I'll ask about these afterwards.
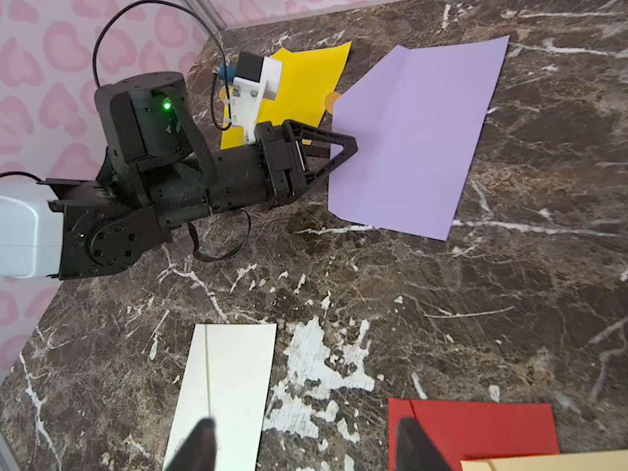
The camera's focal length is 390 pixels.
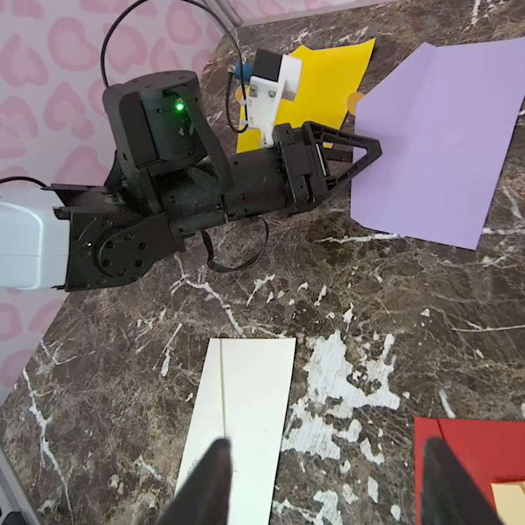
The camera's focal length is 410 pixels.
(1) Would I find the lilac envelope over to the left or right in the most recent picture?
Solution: right
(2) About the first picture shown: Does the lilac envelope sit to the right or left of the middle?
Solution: right
